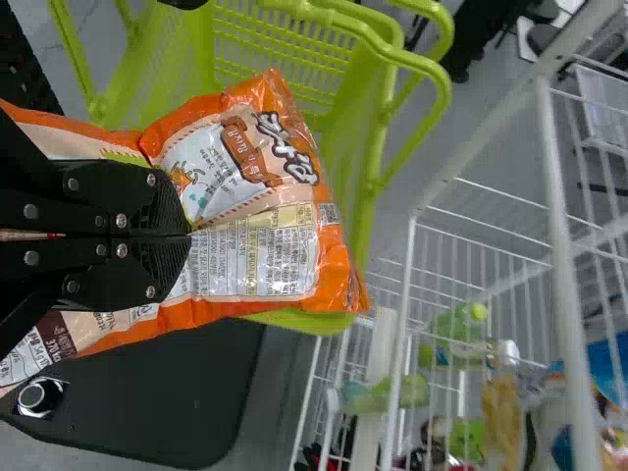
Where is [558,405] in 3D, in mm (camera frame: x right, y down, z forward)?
(241, 173, 383)

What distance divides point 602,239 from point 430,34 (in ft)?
5.530

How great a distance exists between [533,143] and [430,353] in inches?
57.18

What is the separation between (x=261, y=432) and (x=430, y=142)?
128.1 centimetres

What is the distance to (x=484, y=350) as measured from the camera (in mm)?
652

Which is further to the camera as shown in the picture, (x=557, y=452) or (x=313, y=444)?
(x=313, y=444)

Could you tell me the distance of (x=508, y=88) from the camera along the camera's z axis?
6.232 feet

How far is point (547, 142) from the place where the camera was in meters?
0.313

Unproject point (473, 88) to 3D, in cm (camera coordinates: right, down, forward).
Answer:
(74.3, -69.4, 184.2)

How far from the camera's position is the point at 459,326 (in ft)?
2.313

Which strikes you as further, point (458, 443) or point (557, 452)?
point (458, 443)

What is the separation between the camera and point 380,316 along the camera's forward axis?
2.629ft

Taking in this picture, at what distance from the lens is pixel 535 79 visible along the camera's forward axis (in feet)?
1.155

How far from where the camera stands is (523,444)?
15.90 inches

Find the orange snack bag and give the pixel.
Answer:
(261, 254)

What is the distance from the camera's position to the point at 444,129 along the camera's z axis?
170.1 cm

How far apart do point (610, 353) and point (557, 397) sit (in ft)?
0.230

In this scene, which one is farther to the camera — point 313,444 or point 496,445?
point 313,444
